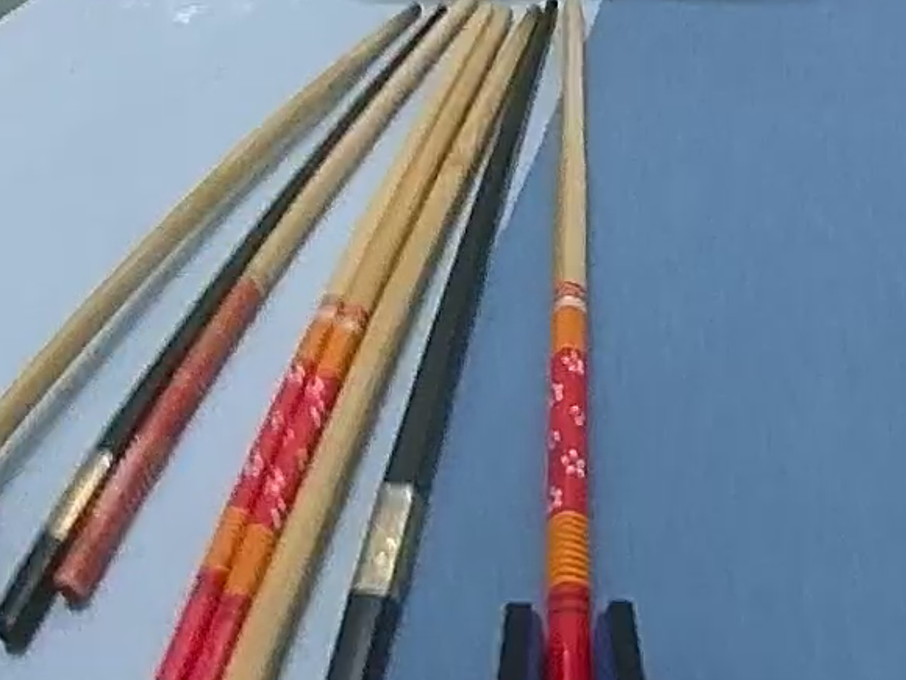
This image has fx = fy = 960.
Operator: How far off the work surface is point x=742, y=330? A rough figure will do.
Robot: about 0 cm
